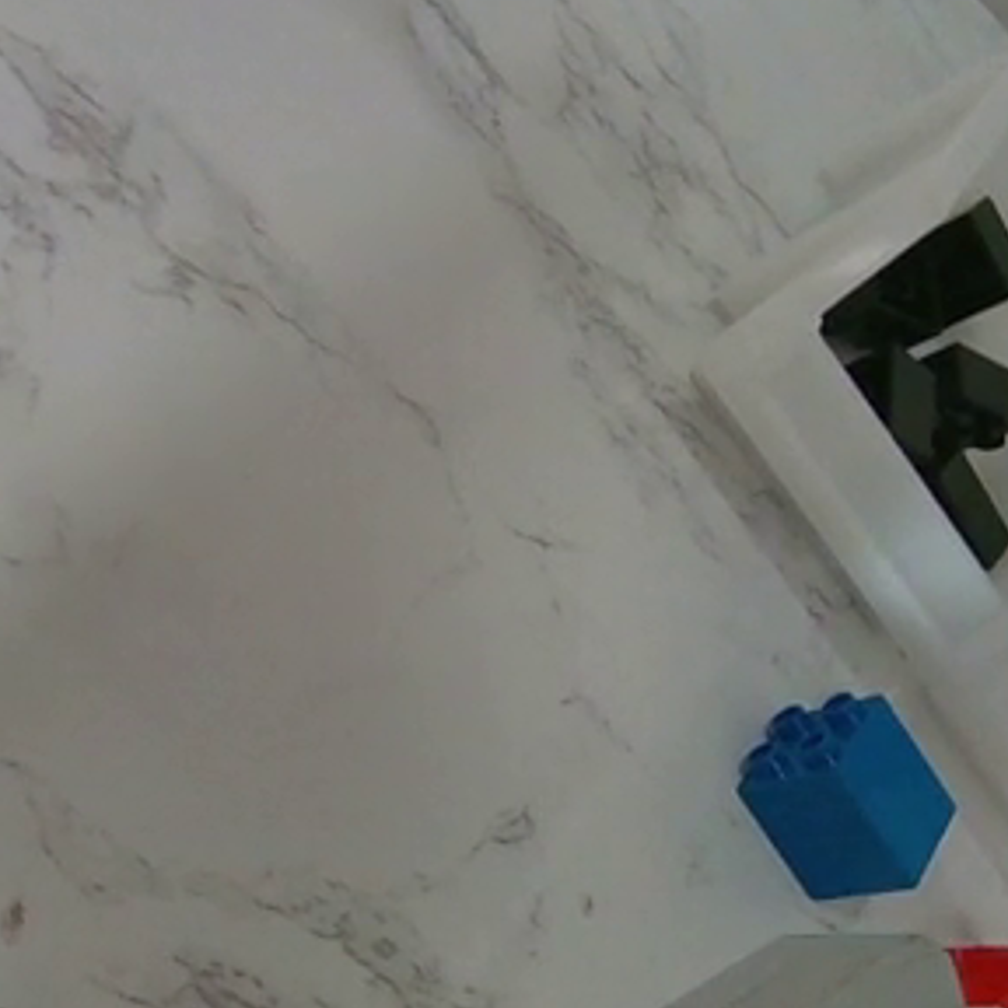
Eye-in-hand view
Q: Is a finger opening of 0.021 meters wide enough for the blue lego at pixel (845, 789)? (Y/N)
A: N
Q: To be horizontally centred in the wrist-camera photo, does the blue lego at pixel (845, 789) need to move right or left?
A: left
